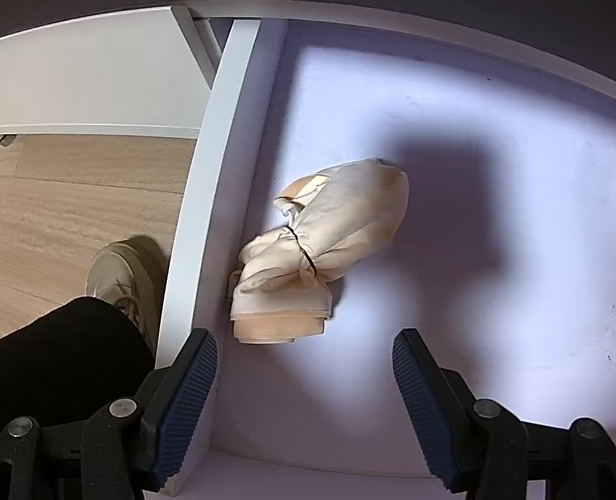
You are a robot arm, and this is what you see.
Seen from the camera, the surface at column 528, row 272 lies at a depth of 23.1 cm.
The camera sees the surface at column 264, row 284 at a depth of 20.2 cm.
In camera coordinates, the open pale drawer at pixel column 582, row 237 has a depth of 23.4 cm.
